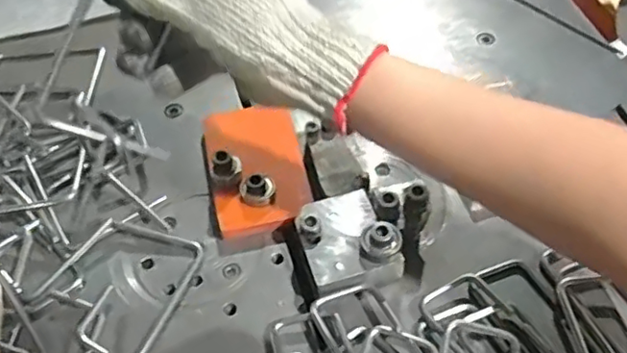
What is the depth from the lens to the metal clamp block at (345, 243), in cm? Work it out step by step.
Edges: (306, 257), (400, 230)
True size parallel to the image plane ≈ 7.1 cm
Size in pixels = √((400 − 306)² + (257 − 230)²) = 98 px
Focal length ≈ 590 px
Distance from the camera = focal length × true size ÷ size in pixels = 590 × 7.1 ÷ 98 = 42.7 cm
